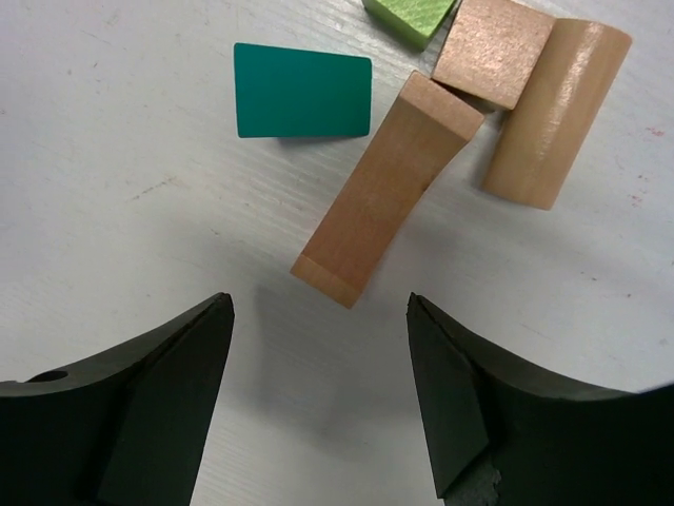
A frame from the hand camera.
In a right-to-left scan of the image, is the tan cube located at <497, 37> met before or after the midpoint?
[A] before
[B] after
A
If the photo were rotated 180 degrees, would the lime-green block located at <415, 20> be to the left or right of the tan cylinder located at <546, 129>?
[A] left
[B] right
B
If this photo were mirrored by mistake, on which side of the tan cylinder located at <546, 129> would the lime-green block located at <415, 20> appear, left or right?
[A] right
[B] left
A
